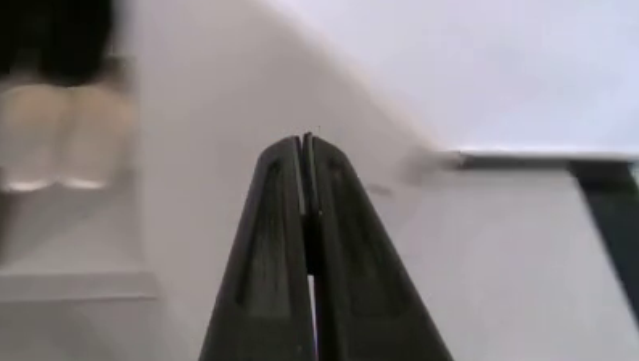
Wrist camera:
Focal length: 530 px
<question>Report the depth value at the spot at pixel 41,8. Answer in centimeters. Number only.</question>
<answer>51.8</answer>
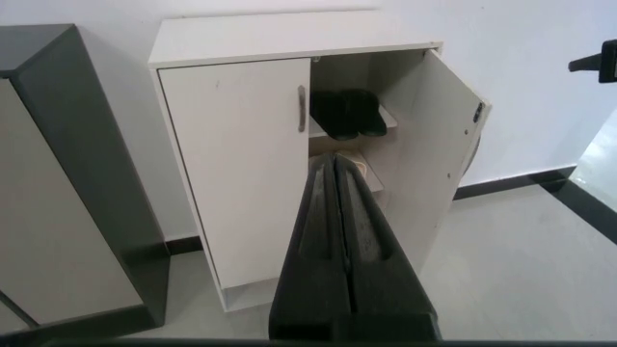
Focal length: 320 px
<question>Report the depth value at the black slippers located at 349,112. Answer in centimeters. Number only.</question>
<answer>70.5</answer>
